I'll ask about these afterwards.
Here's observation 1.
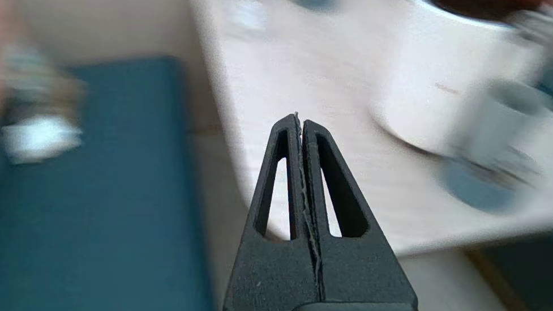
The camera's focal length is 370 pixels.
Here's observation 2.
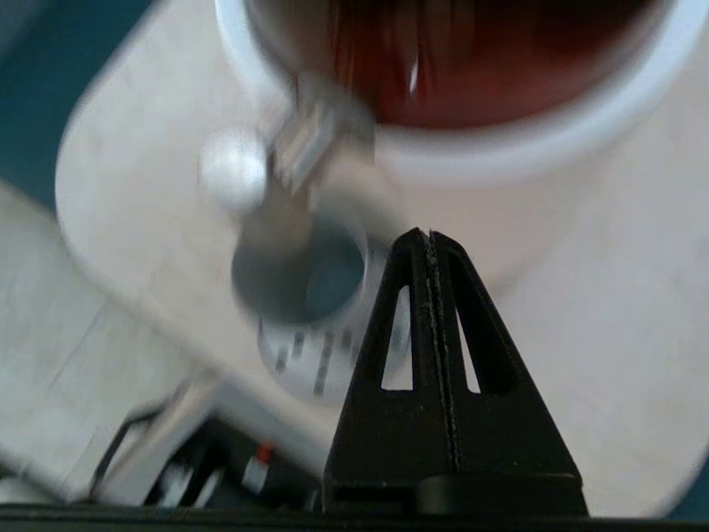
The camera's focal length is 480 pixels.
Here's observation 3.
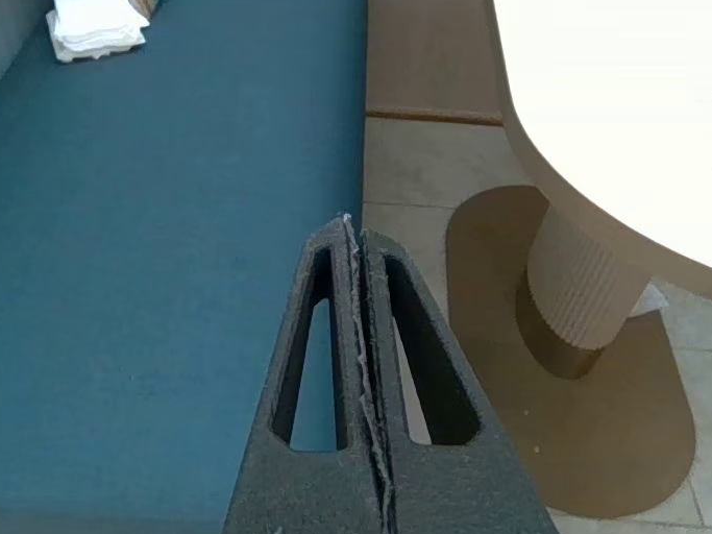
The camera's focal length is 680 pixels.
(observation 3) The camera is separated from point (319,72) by 998 millimeters.
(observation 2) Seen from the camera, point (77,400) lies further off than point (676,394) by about 981 millimeters.
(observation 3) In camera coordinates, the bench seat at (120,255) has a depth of 722 millimeters.
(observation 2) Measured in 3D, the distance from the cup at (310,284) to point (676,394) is 276 millimeters.
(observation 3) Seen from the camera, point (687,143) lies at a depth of 426 millimeters.
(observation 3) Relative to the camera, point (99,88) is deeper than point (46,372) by 326 millimeters.
